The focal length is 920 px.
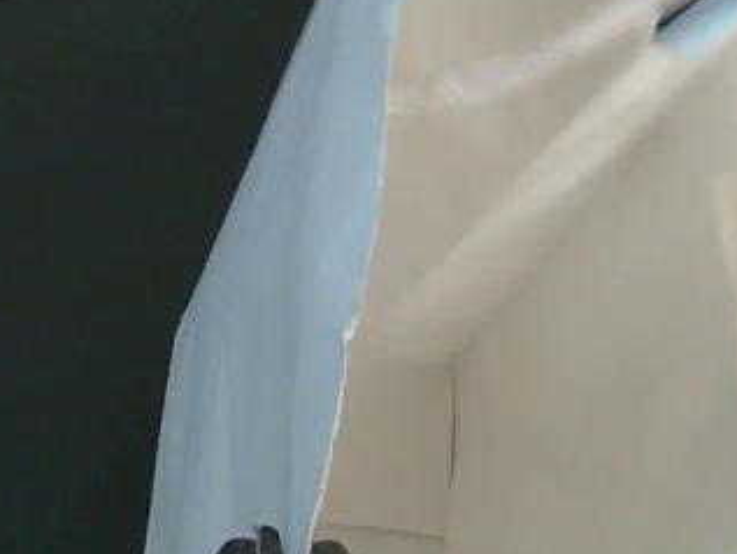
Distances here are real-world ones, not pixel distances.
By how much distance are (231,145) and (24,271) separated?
11.2cm

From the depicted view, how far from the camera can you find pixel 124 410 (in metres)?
0.38

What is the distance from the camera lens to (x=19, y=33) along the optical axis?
1.510 feet

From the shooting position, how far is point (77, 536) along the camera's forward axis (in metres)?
0.35

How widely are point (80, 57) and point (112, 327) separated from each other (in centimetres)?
15.1

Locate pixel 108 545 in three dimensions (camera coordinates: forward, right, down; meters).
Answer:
(0.353, -0.103, 0.106)

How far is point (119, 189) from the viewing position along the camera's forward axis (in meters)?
0.42

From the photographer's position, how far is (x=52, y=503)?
1.183 ft

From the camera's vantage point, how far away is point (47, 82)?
1.463ft

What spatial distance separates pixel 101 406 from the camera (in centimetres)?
37.6

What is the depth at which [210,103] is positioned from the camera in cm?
43.3

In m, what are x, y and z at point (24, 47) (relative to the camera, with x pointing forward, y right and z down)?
(0.456, -0.178, -0.119)

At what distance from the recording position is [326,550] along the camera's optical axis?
0.09m

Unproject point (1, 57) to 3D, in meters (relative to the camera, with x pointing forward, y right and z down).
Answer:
(0.455, -0.191, -0.114)
